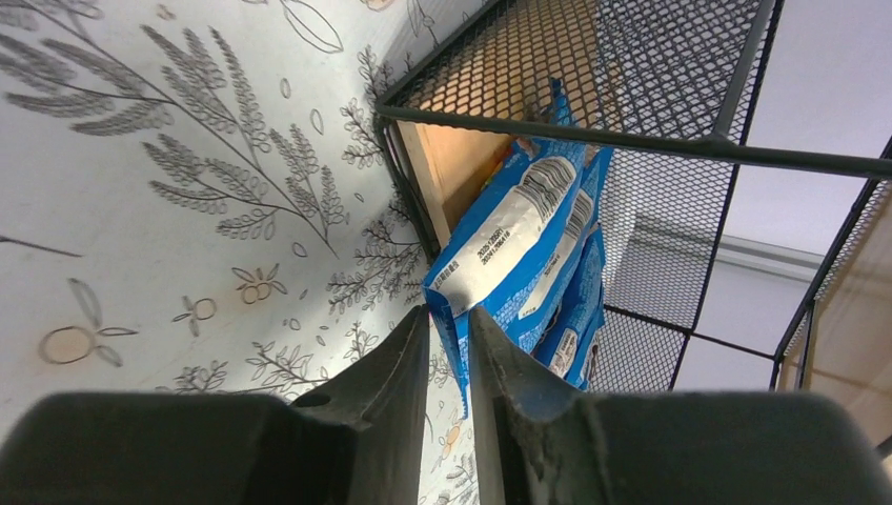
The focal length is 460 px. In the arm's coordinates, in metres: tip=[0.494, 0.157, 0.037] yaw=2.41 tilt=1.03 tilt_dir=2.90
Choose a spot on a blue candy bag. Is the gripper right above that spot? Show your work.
Blue candy bag: pixel (487, 267)
Where the gripper would land: (442, 311)
Gap right in the image: about 0.018 m
Gap up in the image: about 0.010 m
Image right, in the arm's axes = (cos(yaw), sin(yaw)) = (cos(2.41), sin(2.41)) = (-0.744, 0.668)
Image up, in the arm's axes = (-sin(yaw), cos(yaw)) = (-0.668, -0.744)
Move = gap right * image right + gap up * image up = 0.018 * (-0.744, 0.668) + 0.010 * (-0.668, -0.744) = (-0.020, 0.005) m
New position = tip + move = (0.494, 0.157) + (-0.020, 0.005) = (0.474, 0.162) m
Distance to move = sqrt((-0.020)^2 + 0.005^2) = 0.021 m
Lined up (within 0.02 m)? 0.021 >= 0.02, so no
